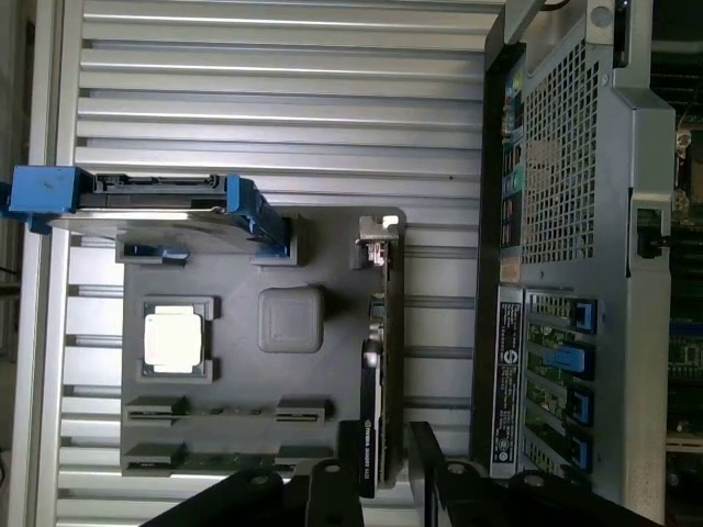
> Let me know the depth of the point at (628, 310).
16.7 cm
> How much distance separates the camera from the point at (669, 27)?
30.2 cm
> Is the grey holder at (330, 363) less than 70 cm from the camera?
yes
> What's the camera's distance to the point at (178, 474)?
33.5 cm
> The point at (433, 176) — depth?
34.6 cm
